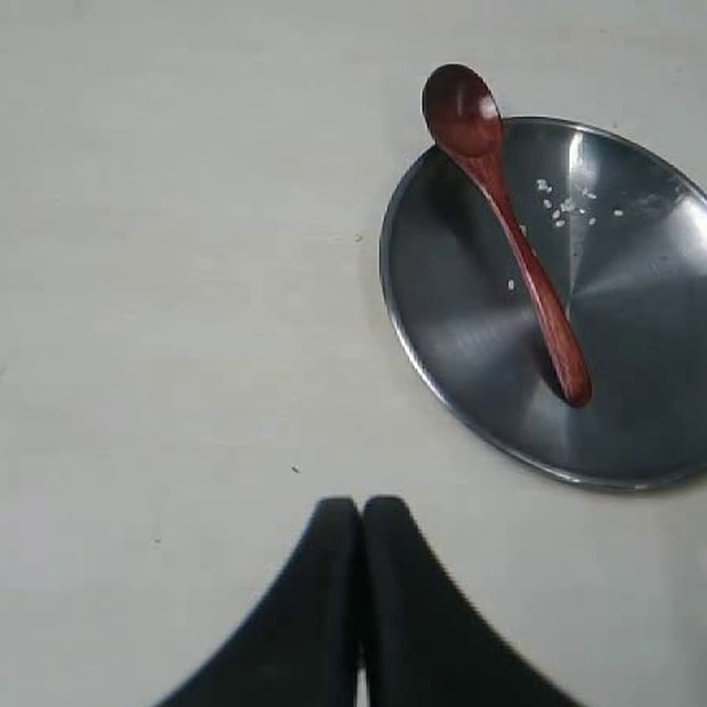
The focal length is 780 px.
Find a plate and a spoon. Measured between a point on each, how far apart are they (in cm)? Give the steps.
Plate: at (674, 354), depth ≈ 38.0 cm
Spoon: at (522, 264), depth ≈ 36.8 cm
Offset in the image plane ≈ 8.6 cm
Depth offset = 38.0 - 36.8 = 1.2 cm
Straight-line distance = √(offset in the image plane² + depth offset²) = √(8.6² + 1.2²) = 8.7 cm
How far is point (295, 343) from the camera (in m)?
0.34
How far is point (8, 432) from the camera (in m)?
0.30
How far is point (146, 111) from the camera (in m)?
0.38
